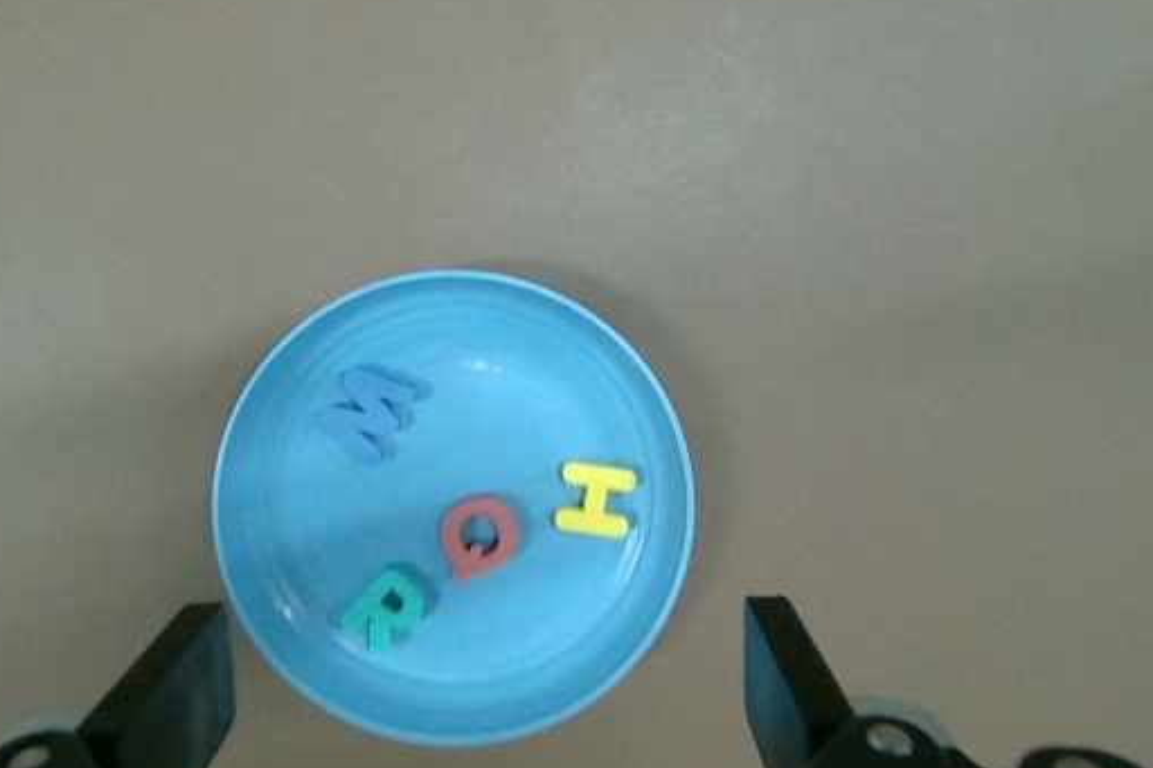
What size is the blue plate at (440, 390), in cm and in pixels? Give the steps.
Physical span ≈ 19.7 cm
Edge pixels: (215, 507), (692, 507)
Apparent span = 692 - 215 = 477 px
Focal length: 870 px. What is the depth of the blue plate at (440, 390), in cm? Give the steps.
Depth = focal length * physical span / apparent span = 870 * 19.7 / 477 = 35.9 cm
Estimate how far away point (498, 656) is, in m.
0.377
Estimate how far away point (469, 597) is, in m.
0.378
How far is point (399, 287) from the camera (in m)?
0.358
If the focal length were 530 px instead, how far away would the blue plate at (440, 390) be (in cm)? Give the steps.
Depth = focal length * physical span / apparent span = 530 * 19.7 / 477 = 21.9 cm
